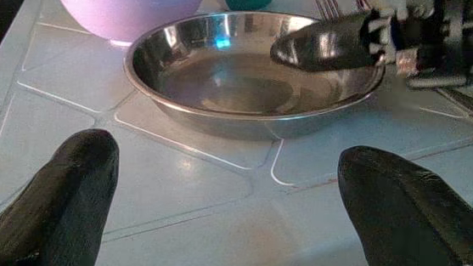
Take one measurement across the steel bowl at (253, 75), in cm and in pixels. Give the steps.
True size ≈ 14.3 cm
Endpoints: (125, 71), (381, 79)
Size in pixels = √((381 − 125)² + (79 − 71)²) = 256 px
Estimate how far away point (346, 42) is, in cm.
19.1
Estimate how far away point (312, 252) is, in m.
0.134
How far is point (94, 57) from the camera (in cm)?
30.7
